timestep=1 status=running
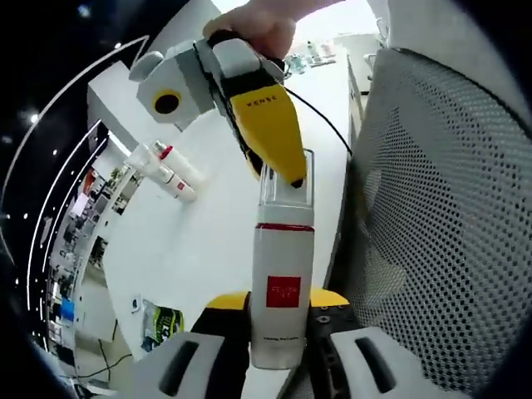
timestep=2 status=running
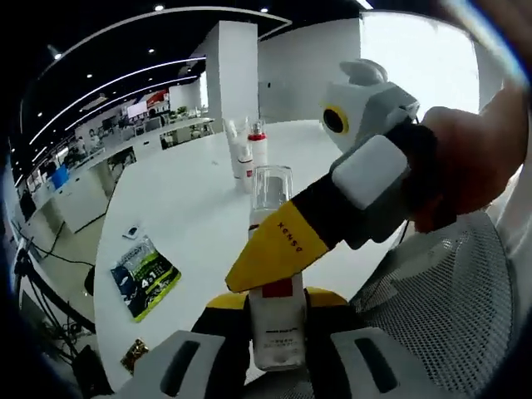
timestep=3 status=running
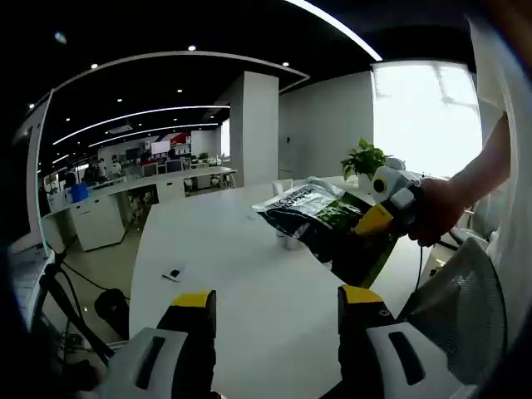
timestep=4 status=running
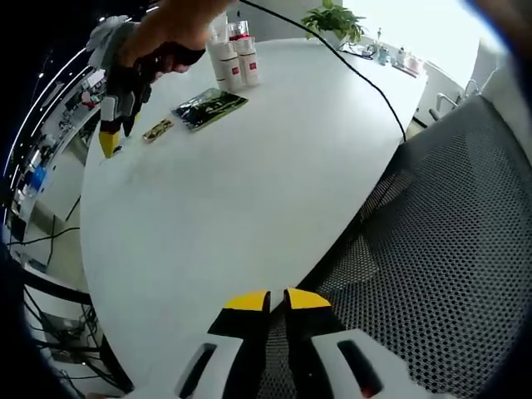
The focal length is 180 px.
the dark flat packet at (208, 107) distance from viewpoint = 27.1 cm
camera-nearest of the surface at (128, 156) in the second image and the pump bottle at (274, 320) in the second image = The pump bottle at (274, 320) in the second image
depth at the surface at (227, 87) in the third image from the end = 217.6 cm
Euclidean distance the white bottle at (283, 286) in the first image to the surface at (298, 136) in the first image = 6.5 cm
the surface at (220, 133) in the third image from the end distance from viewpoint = 103.3 cm
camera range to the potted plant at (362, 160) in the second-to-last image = 106.3 cm
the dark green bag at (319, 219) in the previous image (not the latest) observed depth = 18.6 cm
